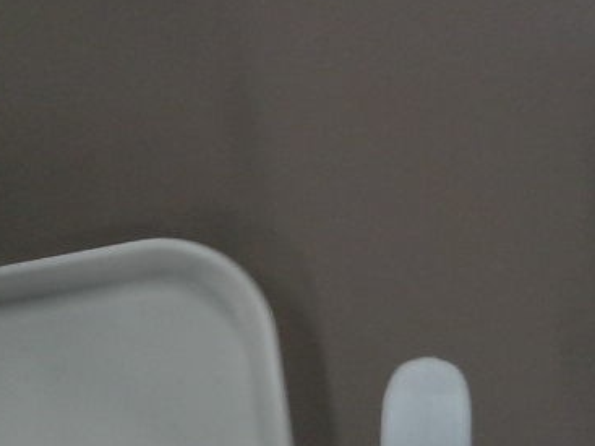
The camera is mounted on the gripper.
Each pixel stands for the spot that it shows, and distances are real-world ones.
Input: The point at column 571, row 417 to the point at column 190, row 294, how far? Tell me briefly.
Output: The distance is about 0.122 m.
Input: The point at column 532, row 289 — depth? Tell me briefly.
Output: 0.227 m.
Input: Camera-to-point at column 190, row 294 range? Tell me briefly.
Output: I'd estimate 0.230 m.
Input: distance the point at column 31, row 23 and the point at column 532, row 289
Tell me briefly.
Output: The distance is about 0.174 m.
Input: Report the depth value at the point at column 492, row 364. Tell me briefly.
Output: Approximately 0.225 m.
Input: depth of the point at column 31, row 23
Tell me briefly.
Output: 0.241 m.
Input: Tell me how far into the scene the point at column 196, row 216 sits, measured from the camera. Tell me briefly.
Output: 0.234 m, roughly.
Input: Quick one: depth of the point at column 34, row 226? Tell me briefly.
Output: 0.236 m or so.
